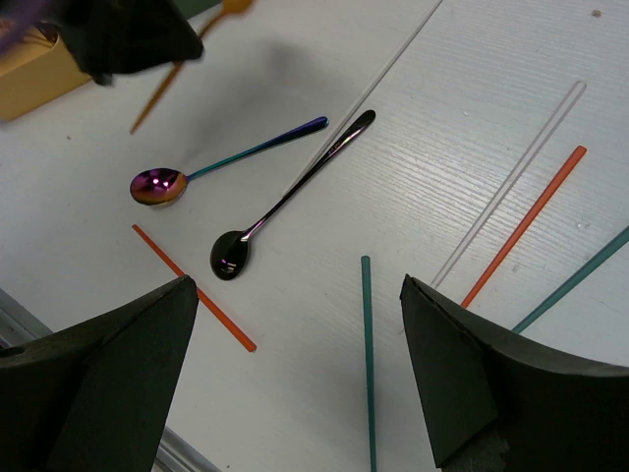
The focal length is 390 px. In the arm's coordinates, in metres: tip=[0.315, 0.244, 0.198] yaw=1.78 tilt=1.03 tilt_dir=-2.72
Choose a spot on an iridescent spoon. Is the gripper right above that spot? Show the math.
Iridescent spoon: at (160, 186)
Spot straight below the gripper: (380, 285)
Offset right in the picture ~ -0.213 m
Offset up in the picture ~ 0.095 m
Picture right, in the arm's axes = (cos(yaw), sin(yaw)) = (cos(1.78), sin(1.78)) = (-0.208, 0.978)
Picture up, in the arm's axes = (-sin(yaw), cos(yaw)) = (-0.978, -0.208)
Move = offset right * picture right + offset up * picture up = -0.213 * (-0.208, 0.978) + 0.095 * (-0.978, -0.208) = (-0.049, -0.228) m
Goal = tip + move = (0.315, 0.244) + (-0.049, -0.228) = (0.266, 0.016) m
Distance to move = sqrt((-0.049)**2 + (-0.228)**2) = 0.233 m
Lined up (within 0.02 m)? 0.233 >= 0.02, so no
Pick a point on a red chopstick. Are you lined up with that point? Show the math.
Red chopstick: at (223, 319)
Spot straight below the gripper: (380, 285)
Offset right in the picture ~ -0.148 m
Offset up in the picture ~ -0.033 m
Picture right, in the arm's axes = (cos(yaw), sin(yaw)) = (cos(1.78), sin(1.78)) = (-0.208, 0.978)
Picture up, in the arm's axes = (-sin(yaw), cos(yaw)) = (-0.978, -0.208)
Move = offset right * picture right + offset up * picture up = -0.148 * (-0.208, 0.978) + (-0.033) * (-0.978, -0.208) = (0.063, -0.138) m
Goal = tip + move = (0.315, 0.244) + (0.063, -0.138) = (0.378, 0.106) m
Distance to move = sqrt(0.063**2 + (-0.138)**2) = 0.152 m
Lined up (within 0.02 m)? 0.152 >= 0.02, so no
